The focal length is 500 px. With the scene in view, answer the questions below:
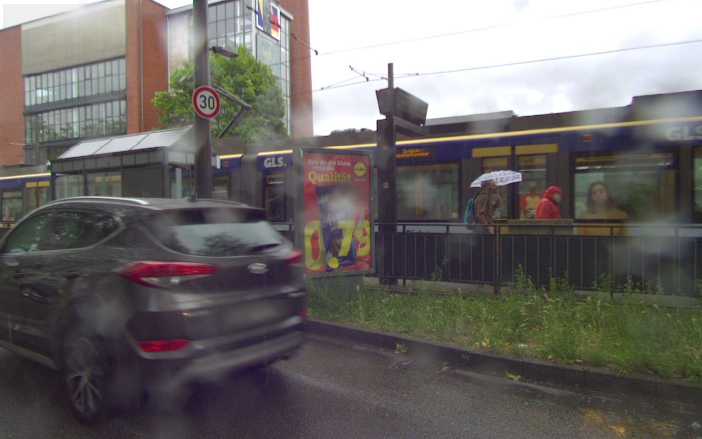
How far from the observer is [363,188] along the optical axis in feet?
25.0

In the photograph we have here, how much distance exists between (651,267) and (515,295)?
1.66 m

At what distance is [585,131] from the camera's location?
9.25m

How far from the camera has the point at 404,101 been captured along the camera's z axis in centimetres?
843

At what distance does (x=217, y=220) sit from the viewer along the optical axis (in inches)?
118

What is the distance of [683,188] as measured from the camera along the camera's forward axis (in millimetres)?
8767

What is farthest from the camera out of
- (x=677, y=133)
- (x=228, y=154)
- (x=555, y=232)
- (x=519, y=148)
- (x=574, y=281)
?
(x=228, y=154)

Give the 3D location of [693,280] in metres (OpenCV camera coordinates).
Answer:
(3.82, 0.66, 5.89)

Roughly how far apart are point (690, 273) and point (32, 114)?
47736mm

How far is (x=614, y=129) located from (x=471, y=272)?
13.0 ft

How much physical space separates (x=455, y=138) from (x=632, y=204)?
3.32m

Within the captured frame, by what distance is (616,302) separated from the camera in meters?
6.40

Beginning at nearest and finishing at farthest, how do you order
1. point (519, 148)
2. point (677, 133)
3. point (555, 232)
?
point (555, 232) < point (677, 133) < point (519, 148)

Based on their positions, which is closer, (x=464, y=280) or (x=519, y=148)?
(x=464, y=280)

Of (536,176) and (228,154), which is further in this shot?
(228,154)

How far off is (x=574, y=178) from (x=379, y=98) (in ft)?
12.8

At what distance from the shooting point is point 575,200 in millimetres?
9329

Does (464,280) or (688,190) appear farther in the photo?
(688,190)

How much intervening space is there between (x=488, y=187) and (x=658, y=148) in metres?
3.07

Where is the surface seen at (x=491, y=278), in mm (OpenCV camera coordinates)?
(2028, 839, 7427)

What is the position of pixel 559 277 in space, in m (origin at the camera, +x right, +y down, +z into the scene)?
(2.82, 0.77, 7.03)

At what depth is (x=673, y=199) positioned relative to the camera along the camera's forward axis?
8697 millimetres

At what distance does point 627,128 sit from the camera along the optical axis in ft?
29.5
